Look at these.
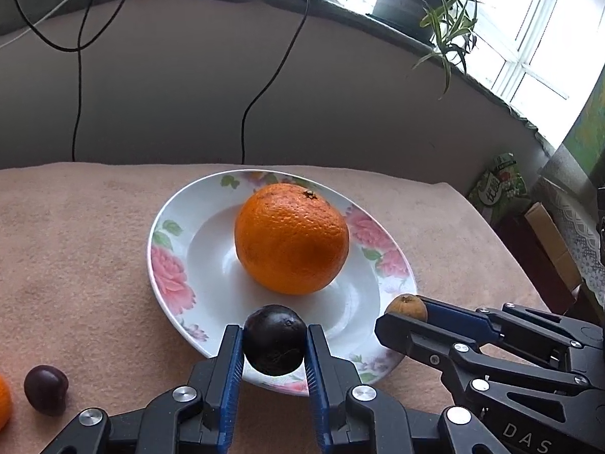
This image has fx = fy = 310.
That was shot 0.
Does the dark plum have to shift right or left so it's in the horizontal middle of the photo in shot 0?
right
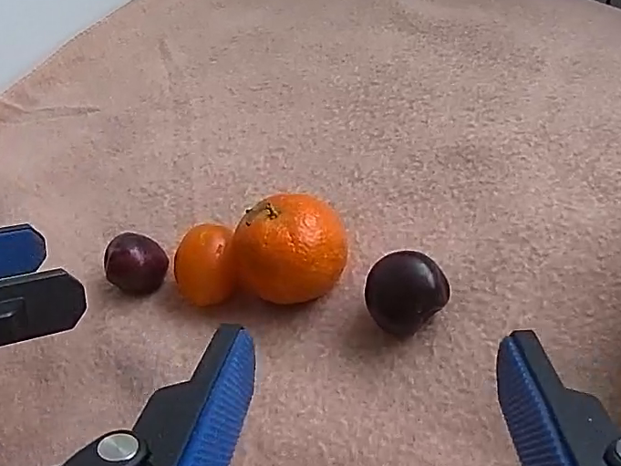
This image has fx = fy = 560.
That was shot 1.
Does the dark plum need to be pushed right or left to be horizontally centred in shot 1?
left
